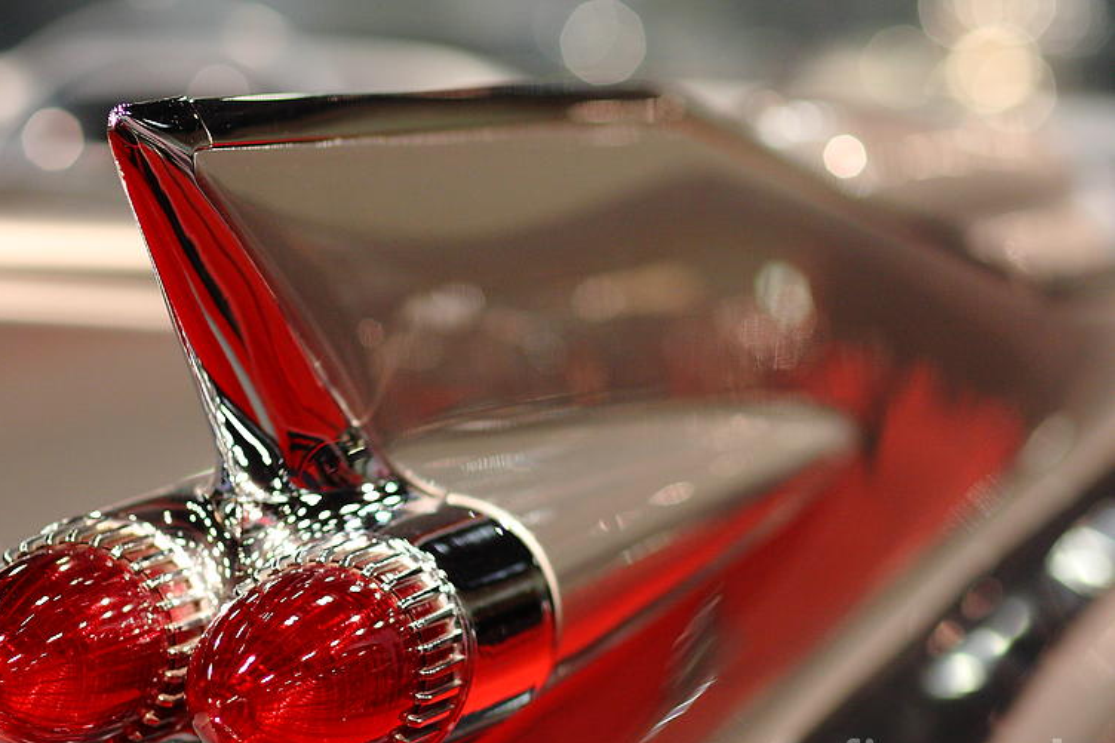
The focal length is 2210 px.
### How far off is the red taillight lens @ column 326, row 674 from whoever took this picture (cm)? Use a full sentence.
Measured from the camera, the red taillight lens @ column 326, row 674 is 73.2 centimetres away.

